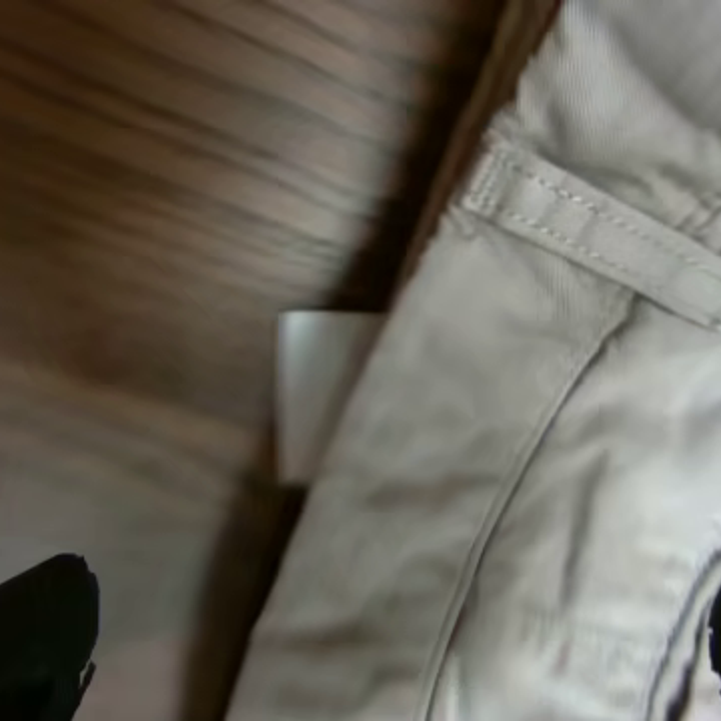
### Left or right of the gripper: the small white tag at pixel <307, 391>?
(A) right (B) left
B

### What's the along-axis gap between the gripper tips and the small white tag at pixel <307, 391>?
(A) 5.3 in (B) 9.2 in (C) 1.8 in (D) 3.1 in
C

